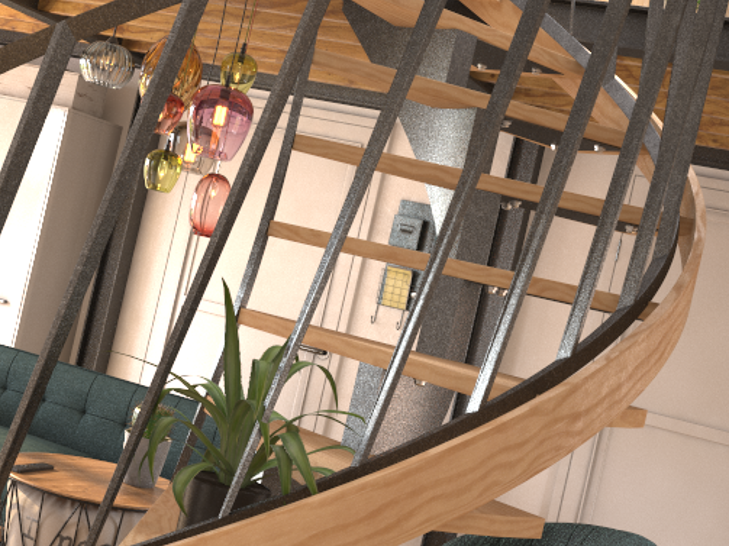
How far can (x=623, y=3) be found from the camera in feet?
8.12

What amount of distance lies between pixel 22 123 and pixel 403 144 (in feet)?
15.4

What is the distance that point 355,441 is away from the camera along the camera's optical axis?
280 cm

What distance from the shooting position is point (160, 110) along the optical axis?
220 cm

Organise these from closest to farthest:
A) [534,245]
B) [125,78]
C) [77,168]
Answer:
[534,245] → [125,78] → [77,168]

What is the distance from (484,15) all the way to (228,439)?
7.46 feet

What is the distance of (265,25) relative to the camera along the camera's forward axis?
208 inches

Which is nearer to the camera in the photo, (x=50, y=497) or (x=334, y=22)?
(x=50, y=497)

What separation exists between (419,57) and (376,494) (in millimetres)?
764

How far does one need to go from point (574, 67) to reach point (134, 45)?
3.59 metres

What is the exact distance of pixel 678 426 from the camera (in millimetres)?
6221

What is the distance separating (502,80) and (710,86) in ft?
8.25

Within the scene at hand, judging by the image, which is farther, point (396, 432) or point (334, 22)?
point (334, 22)

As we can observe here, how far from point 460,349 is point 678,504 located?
138 inches

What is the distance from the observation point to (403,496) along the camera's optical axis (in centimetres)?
224

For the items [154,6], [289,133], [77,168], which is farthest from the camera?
[77,168]

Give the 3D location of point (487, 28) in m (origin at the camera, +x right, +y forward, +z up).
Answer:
(0.35, 3.65, 0.69)

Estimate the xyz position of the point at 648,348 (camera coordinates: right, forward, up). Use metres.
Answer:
(0.57, 2.63, -0.15)

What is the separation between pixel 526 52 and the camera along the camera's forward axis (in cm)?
234

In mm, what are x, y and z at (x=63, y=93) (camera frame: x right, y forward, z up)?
(-1669, 7025, 995)

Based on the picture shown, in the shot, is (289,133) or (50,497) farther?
(50,497)

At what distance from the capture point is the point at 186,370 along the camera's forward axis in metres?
7.17

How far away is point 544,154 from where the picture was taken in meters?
6.57
